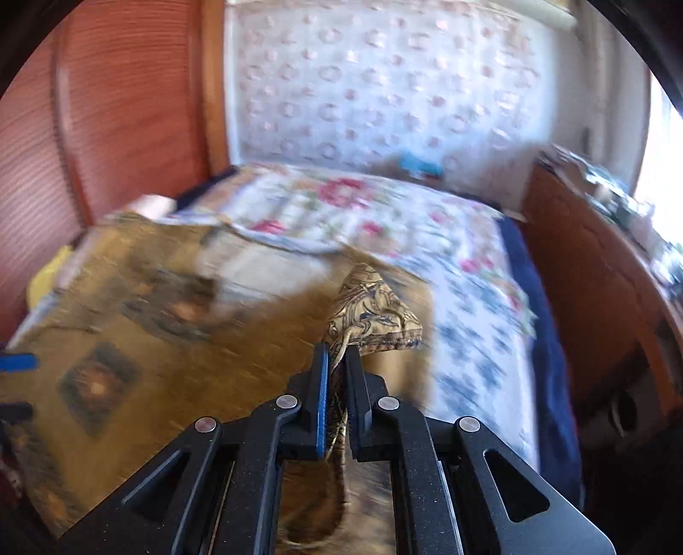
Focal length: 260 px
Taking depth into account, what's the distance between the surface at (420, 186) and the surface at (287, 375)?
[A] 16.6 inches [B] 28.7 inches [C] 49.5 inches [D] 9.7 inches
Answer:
C
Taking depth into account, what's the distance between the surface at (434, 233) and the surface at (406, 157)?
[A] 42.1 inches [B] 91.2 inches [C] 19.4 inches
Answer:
A
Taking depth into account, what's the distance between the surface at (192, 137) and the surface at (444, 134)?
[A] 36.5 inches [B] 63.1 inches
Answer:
B
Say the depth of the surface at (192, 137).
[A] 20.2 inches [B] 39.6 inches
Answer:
B
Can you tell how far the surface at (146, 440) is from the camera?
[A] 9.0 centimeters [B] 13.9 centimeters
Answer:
B
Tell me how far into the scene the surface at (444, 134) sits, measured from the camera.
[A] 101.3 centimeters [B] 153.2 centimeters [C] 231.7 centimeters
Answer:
B
